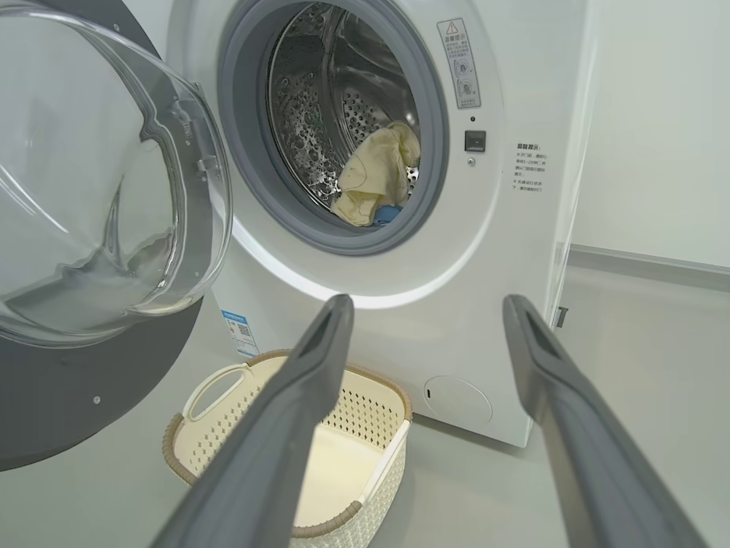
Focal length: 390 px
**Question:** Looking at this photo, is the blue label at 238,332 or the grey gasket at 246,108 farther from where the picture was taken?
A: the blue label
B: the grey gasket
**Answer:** A: the blue label

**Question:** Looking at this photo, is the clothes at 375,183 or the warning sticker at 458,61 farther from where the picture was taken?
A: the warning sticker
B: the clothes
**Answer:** B: the clothes

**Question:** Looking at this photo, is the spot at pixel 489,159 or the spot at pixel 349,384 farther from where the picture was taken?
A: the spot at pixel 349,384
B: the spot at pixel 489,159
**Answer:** A: the spot at pixel 349,384

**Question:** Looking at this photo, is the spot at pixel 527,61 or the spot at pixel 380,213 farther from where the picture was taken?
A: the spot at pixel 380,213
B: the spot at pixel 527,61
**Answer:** A: the spot at pixel 380,213

